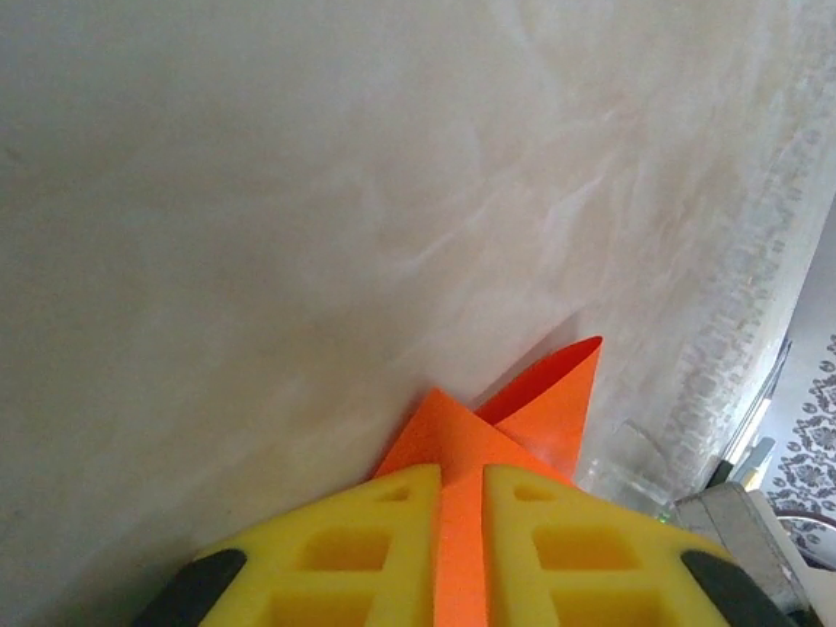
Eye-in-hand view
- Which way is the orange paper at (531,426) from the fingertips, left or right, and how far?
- With respect to the gripper tips, the lateral displacement of the orange paper is 14 mm right.
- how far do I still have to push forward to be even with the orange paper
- The gripper's remaining advance to be level with the orange paper is 20 mm.
